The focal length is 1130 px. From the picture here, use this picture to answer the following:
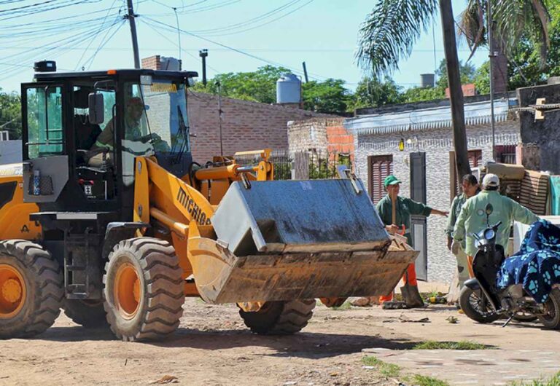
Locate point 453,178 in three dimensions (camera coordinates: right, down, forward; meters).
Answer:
(3.27, -0.28, 21.33)

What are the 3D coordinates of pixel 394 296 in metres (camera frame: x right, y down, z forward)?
(1.73, 1.58, 17.11)

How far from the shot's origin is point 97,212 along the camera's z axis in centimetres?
1374

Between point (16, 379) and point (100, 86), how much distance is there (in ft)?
15.4

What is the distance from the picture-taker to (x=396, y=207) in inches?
640

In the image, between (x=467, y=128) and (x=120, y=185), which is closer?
(x=120, y=185)

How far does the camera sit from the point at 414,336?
12.7 m

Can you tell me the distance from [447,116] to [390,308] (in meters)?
6.00

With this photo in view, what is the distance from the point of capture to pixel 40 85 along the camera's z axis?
46.4 feet

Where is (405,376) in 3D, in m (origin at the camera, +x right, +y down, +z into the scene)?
(1.01, 1.47, 9.05)

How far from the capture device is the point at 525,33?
2075cm

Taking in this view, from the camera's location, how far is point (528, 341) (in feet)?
38.7

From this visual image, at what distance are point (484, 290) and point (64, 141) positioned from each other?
5.46m

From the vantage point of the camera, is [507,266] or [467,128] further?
[467,128]

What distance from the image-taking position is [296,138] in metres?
29.4

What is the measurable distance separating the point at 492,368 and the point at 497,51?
16.3m

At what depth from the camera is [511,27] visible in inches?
665

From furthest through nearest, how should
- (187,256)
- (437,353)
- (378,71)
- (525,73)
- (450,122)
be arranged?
(525,73) > (450,122) > (378,71) > (187,256) > (437,353)

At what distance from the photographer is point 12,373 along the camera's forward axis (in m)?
10.5

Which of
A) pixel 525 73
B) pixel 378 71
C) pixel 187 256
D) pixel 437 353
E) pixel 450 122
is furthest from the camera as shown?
pixel 525 73

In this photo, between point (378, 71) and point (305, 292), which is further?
point (378, 71)

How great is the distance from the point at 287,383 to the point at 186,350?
2.68 meters

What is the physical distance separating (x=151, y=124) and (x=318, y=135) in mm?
14057
